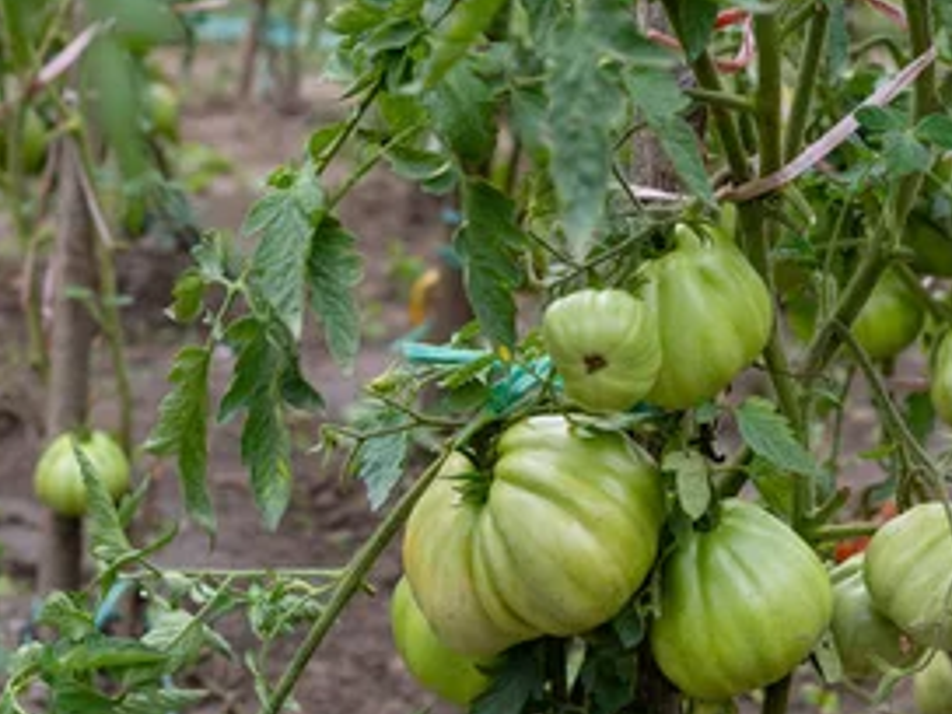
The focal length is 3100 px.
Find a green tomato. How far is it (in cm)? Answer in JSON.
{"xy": [533, 537], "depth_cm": 111.4}
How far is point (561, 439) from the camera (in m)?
1.153
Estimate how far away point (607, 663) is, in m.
1.196
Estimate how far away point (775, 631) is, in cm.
113.1
